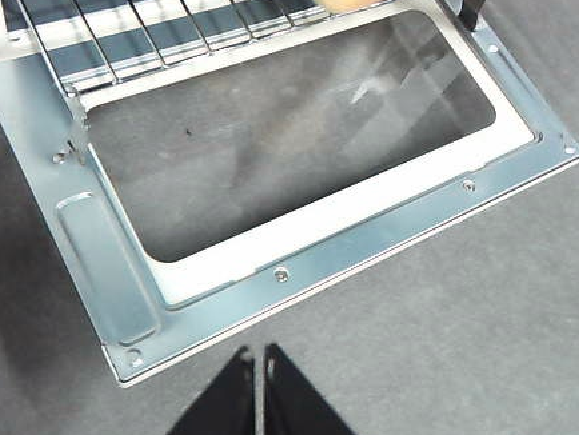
**Question:** Does the spot at (263, 430) lie farther from the camera than the lowered door at (358, 244)? Reply YES or NO.
**Answer:** NO

**Question:** Estimate the distance from the camera to the spot at (280, 391). (in cm) Digits only.
**Answer:** 9.6

**Question:** What's the camera's distance to the spot at (263, 311) in cm? Digits only.
**Answer:** 26.9

**Question:** Please report the distance between the lens and the spot at (427, 208). (in cm) Digits only.
**Answer:** 31.7

**Question:** What's the camera depth reading for the spot at (132, 294) in cm? Digits only.
**Answer:** 25.5

**Question:** Determine whether the spot at (79, 18) is positioned at a distance of less than 70 centimeters from the camera. Reply YES or NO.
**Answer:** YES

**Question:** If I'm looking through this camera, how far away is the spot at (354, 371) in cm? Digits only.
**Answer:** 31.6

